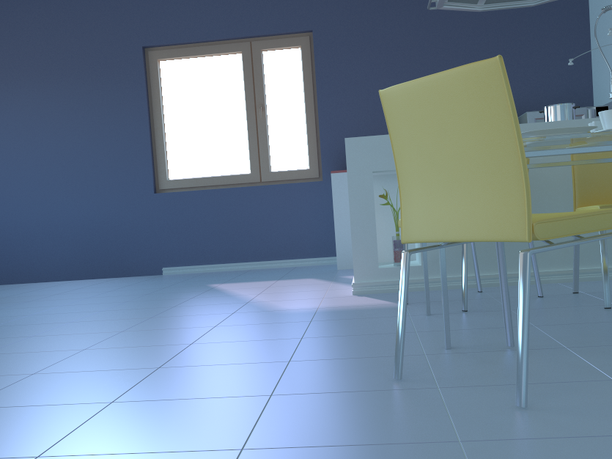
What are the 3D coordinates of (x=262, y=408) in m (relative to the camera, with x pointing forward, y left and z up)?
(1.41, 0.09, -0.39)

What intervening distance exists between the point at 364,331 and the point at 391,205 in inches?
47.9

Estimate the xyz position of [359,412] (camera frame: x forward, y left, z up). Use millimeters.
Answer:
(1338, -111, -380)

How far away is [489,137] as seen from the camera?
1.33 meters

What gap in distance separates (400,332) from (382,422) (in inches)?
13.5

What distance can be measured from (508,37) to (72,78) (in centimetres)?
372

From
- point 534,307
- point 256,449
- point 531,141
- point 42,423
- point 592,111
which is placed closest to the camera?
point 256,449

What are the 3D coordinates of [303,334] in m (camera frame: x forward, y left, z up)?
(2.29, 0.01, -0.37)

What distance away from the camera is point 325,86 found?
217 inches

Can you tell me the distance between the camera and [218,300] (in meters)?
3.47

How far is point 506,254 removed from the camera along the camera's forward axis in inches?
128

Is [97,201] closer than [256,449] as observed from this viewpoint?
No

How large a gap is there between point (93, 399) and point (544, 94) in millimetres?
4740

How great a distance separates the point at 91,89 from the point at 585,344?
4.96m

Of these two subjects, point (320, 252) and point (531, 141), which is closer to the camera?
point (531, 141)

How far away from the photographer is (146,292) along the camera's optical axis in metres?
4.19

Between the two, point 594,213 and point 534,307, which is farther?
point 534,307

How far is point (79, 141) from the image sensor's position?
5.73 meters

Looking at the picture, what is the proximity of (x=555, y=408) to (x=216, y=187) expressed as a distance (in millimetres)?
4650

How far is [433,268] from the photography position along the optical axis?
3.29m

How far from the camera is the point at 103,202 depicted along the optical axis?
18.8ft

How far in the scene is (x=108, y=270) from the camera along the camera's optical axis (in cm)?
573

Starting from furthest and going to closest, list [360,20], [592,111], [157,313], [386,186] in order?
[360,20] → [592,111] → [386,186] → [157,313]
